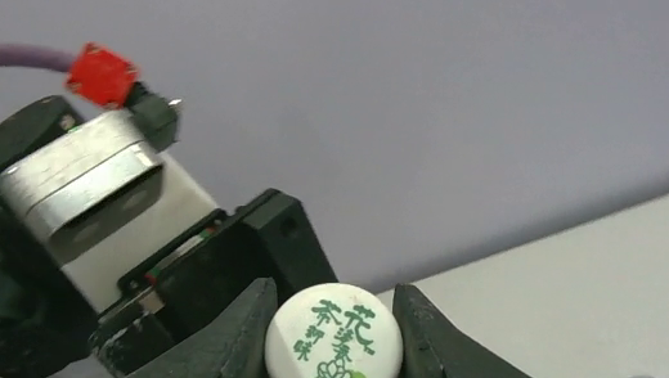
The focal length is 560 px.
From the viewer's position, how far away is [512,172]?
0.74m

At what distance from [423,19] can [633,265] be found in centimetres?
45.0

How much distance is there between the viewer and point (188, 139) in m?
0.60

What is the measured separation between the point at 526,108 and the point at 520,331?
282mm

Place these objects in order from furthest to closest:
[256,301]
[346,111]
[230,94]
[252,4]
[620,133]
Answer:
[620,133] > [346,111] > [230,94] > [252,4] > [256,301]

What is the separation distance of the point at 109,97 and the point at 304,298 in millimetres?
104

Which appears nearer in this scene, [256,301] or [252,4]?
[256,301]

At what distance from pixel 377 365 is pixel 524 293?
2.270ft

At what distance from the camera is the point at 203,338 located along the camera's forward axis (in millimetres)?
101

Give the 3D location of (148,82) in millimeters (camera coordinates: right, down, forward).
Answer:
(-180, -102, 553)

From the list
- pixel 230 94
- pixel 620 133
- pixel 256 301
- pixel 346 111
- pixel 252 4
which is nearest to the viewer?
pixel 256 301

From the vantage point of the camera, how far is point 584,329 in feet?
2.26

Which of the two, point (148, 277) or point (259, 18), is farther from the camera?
point (259, 18)

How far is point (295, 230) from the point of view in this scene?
0.21 meters

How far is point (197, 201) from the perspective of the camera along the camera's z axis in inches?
8.30

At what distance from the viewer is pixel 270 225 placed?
204mm

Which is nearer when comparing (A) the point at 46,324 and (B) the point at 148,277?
(B) the point at 148,277

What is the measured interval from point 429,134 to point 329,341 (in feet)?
1.89

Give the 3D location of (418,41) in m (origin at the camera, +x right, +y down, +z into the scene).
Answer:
(0.089, -0.154, 0.597)

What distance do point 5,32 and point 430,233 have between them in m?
0.54

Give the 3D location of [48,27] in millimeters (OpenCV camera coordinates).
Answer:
(-252, -142, 504)

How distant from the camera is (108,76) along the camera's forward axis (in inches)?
7.19

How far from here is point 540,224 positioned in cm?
81.6
